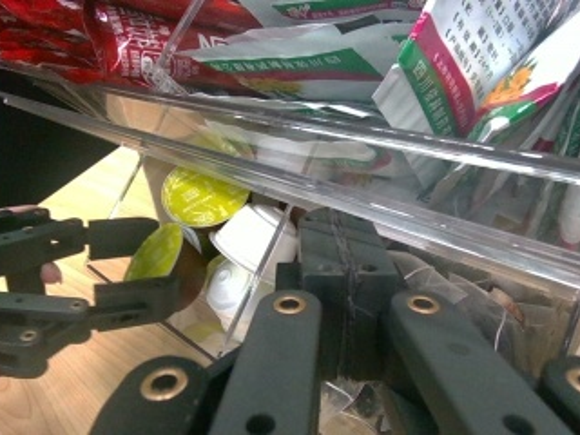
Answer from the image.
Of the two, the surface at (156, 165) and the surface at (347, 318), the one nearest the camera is the surface at (347, 318).
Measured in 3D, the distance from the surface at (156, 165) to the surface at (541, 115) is 9.4 inches.
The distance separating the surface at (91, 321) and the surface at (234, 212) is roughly 3.6 inches.
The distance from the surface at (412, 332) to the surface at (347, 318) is 0.7 inches.
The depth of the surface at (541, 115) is 3.8 inches.
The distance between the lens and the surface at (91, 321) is 7.2 inches.
